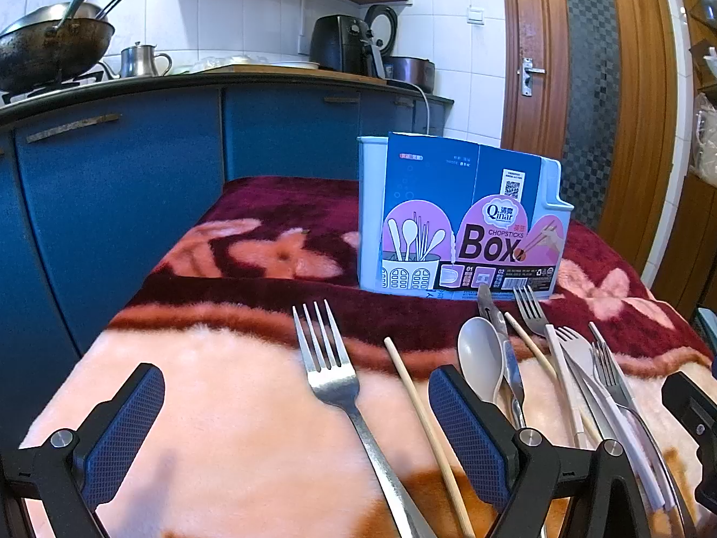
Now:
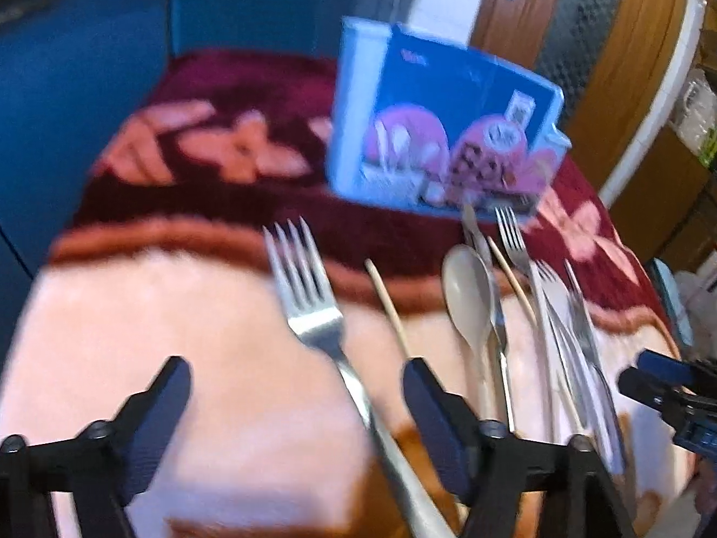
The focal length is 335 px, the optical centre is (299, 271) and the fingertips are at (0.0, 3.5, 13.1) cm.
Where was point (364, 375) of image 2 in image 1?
[376, 427]
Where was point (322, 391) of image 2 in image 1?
[333, 438]
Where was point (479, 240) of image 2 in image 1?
[494, 313]
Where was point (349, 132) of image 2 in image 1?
[367, 232]
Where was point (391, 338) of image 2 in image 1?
[403, 398]
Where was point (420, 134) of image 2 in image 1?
[426, 224]
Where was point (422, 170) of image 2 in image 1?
[434, 257]
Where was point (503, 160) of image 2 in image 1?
[507, 235]
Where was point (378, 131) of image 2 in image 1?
[390, 227]
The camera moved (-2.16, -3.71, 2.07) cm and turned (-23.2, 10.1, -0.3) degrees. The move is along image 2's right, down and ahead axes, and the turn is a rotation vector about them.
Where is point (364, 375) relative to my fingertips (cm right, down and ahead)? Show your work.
In image 1: (376, 427)
Lens distortion: too large to triangulate
Depth ~ 14.7 cm
Right of the camera ~ 3.0 cm
Down from the camera ~ 4.8 cm
Offset = (right, down, depth) - fingertips = (3.0, 4.8, 14.7) - (0.0, 3.5, 13.1) = (3.0, 1.3, 1.6) cm
If I closed now, would that point be between the fingertips? maybe
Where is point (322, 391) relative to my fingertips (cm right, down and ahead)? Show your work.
In image 1: (333, 438)
Lens distortion: too large to triangulate
Depth ~ 14.1 cm
Right of the camera ~ 1.0 cm
Down from the camera ~ 5.3 cm
Offset = (right, down, depth) - fingertips = (1.0, 5.3, 14.1) - (0.0, 3.5, 13.1) = (1.0, 1.8, 1.0) cm
If I closed now, would that point be between the fingertips? no
